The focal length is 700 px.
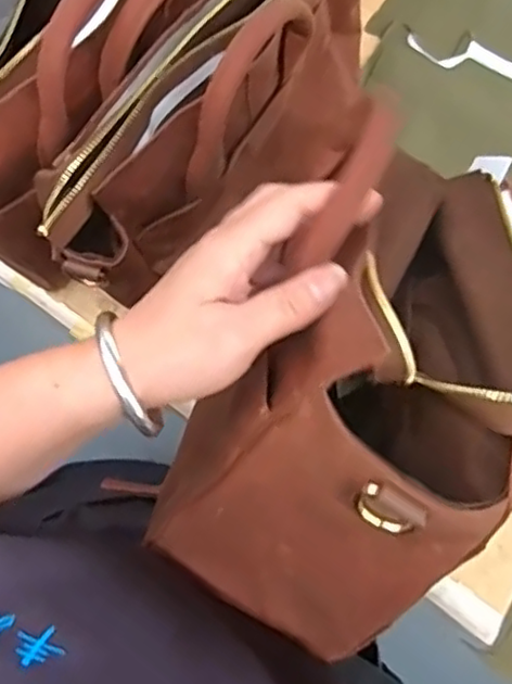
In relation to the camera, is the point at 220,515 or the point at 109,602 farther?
the point at 220,515

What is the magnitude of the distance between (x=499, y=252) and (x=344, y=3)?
0.749 ft

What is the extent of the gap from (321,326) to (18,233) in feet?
0.78

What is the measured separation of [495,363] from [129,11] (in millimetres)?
265

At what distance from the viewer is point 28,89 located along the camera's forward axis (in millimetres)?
377

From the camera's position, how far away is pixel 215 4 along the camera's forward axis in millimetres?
385

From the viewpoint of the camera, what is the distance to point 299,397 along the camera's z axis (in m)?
0.30

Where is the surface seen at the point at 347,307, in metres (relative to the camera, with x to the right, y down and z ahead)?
(0.038, -0.017, 0.297)

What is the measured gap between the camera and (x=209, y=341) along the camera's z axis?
0.928 ft

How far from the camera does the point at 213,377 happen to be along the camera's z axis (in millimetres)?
292

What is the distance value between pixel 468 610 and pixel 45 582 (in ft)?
1.27

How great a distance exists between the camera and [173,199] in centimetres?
43.4

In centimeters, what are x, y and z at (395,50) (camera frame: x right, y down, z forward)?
(12.4, -26.4, 60.0)

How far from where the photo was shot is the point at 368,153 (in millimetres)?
305

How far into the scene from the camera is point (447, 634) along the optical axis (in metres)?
0.59

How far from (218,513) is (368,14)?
0.48m

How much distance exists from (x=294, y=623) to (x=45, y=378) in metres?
0.20

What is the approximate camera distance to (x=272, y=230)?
30.6 centimetres

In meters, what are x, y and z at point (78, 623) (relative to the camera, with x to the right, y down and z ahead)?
(-0.064, 0.097, 0.263)
